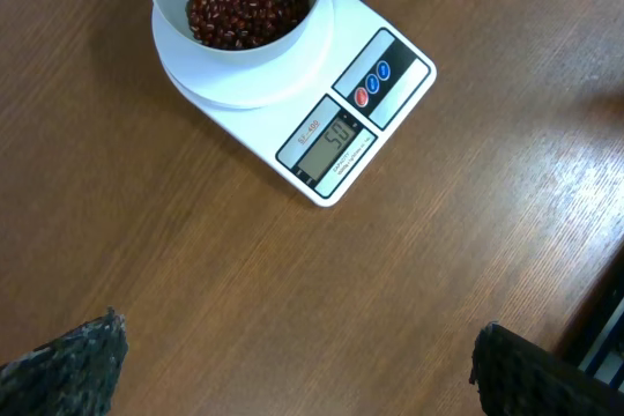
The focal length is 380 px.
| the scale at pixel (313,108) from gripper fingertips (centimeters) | 24 |
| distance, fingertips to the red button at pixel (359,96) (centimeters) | 25 |
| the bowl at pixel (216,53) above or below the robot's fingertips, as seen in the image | above |
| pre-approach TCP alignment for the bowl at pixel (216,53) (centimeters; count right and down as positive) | [-6, -6] |
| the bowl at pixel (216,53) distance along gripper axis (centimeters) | 19 |
